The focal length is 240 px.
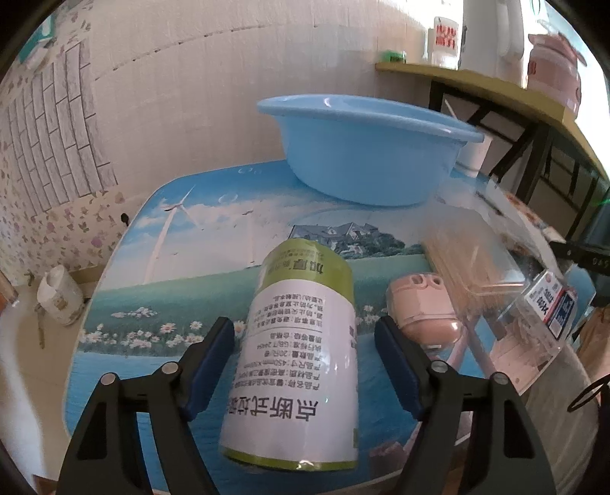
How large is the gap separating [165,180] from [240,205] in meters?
0.609

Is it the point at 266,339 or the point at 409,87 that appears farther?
the point at 409,87

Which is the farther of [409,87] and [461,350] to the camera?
[409,87]

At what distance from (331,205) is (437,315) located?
15.2cm

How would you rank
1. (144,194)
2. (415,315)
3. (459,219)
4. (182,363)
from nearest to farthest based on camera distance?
(182,363) < (415,315) < (459,219) < (144,194)

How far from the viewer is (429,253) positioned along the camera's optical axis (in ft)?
0.528

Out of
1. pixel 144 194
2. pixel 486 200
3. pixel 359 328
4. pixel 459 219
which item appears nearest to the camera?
pixel 359 328

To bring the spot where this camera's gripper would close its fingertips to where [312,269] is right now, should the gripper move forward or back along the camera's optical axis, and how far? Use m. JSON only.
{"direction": "back", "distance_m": 0.038}

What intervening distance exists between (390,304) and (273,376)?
78 millimetres

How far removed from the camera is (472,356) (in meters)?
0.103

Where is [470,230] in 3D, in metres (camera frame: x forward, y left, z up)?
(0.196, -0.169, 0.028)

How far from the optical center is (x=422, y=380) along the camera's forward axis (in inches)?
2.50

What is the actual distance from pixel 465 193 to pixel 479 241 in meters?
0.125

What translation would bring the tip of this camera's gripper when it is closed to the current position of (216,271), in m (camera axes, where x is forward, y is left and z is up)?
(0.028, 0.062, 0.025)

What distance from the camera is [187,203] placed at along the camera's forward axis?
0.238 m

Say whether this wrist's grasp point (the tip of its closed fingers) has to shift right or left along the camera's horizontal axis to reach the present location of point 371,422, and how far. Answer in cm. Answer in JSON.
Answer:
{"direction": "right", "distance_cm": 3.1}

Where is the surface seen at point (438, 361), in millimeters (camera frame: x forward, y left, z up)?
(70, -49, -38)

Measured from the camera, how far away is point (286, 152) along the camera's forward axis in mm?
221

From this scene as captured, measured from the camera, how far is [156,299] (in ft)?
0.458

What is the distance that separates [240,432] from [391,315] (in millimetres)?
90

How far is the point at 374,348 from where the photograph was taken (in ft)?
0.375

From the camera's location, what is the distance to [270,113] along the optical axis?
16.1cm

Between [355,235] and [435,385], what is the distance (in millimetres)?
138

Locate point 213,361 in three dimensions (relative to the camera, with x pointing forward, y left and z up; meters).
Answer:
(0.081, 0.036, -0.041)

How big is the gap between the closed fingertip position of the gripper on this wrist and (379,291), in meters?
0.052

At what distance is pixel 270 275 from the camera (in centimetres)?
9.6

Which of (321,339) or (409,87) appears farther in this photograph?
(409,87)
